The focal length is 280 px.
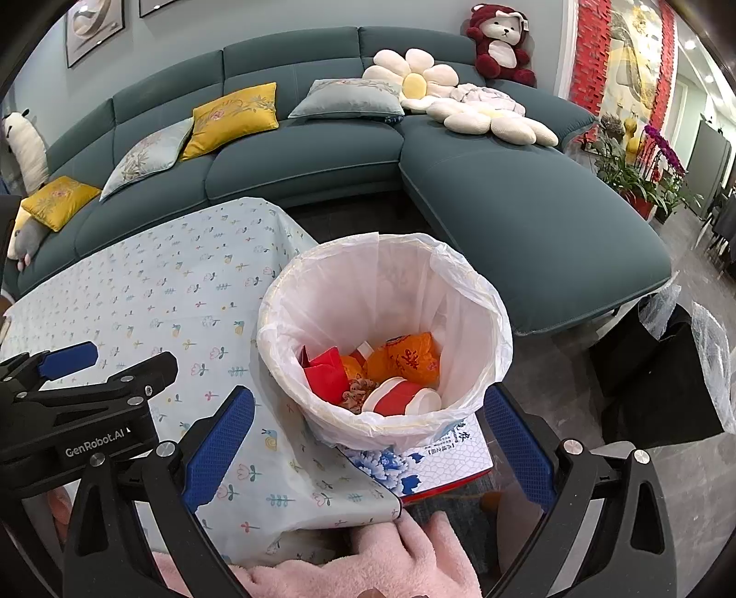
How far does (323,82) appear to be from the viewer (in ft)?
3.209

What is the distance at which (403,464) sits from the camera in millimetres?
418

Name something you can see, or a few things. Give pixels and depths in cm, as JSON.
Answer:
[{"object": "white-lined trash bin", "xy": [460, 295], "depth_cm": 32.5}, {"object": "teal corner sofa", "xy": [529, 207], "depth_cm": 53.3}, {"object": "red packet", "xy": [327, 375], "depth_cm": 36.8}, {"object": "blue-and-white box", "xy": [423, 465], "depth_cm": 41.7}, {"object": "red-and-white cup", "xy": [400, 398], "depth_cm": 35.3}]

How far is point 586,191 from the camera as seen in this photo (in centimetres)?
59.8

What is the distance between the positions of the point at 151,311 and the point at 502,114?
1.258 m

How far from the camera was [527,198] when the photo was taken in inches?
21.76

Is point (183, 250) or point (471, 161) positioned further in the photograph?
point (471, 161)

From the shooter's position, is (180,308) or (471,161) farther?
(471,161)

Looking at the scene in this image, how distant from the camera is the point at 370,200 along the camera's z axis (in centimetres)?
126.8

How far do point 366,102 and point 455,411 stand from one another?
3.443ft

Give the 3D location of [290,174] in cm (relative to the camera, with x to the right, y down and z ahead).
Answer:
(-26.1, -44.4, 83.9)

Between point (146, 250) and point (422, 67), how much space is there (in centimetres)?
146.5

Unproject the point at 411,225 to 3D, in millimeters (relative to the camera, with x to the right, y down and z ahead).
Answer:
(174, -350, 1148)

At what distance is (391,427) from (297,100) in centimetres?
140.5

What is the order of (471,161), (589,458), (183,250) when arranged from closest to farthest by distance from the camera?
1. (589,458)
2. (183,250)
3. (471,161)

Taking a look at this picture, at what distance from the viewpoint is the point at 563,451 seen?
0.212 ft

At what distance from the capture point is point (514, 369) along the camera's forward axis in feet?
2.469

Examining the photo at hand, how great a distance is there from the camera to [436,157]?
2.385 feet
